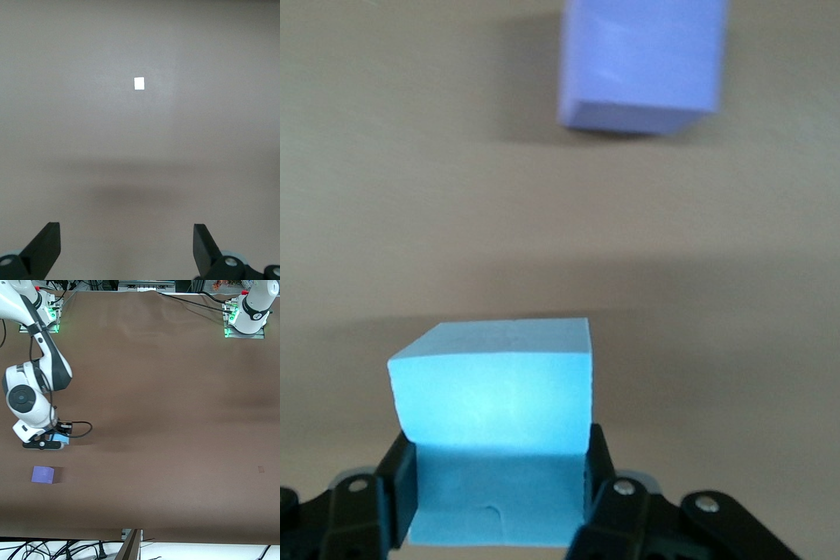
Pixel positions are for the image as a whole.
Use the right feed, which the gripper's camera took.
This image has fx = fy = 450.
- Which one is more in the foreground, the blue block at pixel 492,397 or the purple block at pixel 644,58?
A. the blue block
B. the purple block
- A.
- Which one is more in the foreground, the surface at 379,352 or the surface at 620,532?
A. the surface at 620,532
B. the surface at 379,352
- A.
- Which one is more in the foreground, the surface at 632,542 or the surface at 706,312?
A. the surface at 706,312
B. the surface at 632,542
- B.
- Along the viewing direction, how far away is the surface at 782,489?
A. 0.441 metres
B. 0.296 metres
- B.
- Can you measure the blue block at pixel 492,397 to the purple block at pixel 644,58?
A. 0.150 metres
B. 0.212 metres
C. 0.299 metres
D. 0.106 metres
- A.
